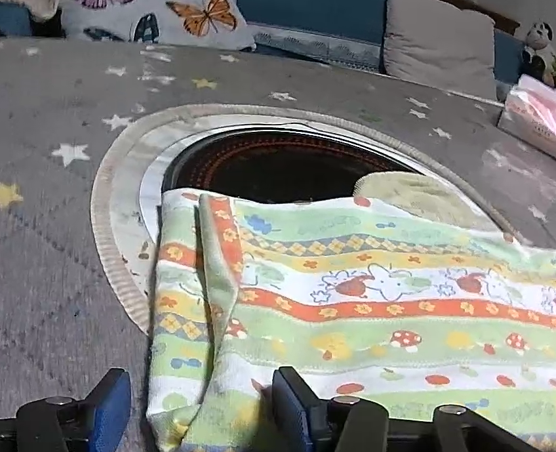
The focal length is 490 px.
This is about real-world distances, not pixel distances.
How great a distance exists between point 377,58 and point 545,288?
1.926m

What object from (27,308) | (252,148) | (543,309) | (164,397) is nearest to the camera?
(164,397)

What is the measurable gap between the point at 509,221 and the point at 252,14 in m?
1.646

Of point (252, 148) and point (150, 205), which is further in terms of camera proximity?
point (252, 148)

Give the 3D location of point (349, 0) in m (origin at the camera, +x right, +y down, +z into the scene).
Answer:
(0.320, -0.930, 1.861)

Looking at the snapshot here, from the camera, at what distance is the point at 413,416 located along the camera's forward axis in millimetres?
157

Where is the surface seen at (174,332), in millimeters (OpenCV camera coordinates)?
(-39, 41, 179)

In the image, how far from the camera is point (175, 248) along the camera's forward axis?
223mm

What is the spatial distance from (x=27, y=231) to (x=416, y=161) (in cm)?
32.2

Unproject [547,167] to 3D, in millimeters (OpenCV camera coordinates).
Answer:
(337, -76, 536)

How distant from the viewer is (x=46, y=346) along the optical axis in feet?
0.541

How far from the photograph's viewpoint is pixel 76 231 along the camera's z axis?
225 mm

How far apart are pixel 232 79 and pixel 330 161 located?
16.3 centimetres

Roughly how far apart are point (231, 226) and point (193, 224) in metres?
0.019

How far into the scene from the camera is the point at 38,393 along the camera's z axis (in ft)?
0.483

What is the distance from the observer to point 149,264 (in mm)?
223

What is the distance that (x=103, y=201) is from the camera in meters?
0.252

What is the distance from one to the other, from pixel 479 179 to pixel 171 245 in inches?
12.25

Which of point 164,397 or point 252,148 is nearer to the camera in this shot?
point 164,397

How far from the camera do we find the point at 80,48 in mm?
464

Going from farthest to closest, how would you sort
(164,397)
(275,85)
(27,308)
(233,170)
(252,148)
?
(275,85) → (252,148) → (233,170) → (27,308) → (164,397)

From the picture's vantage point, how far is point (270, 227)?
0.251 metres

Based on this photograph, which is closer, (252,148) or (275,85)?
(252,148)
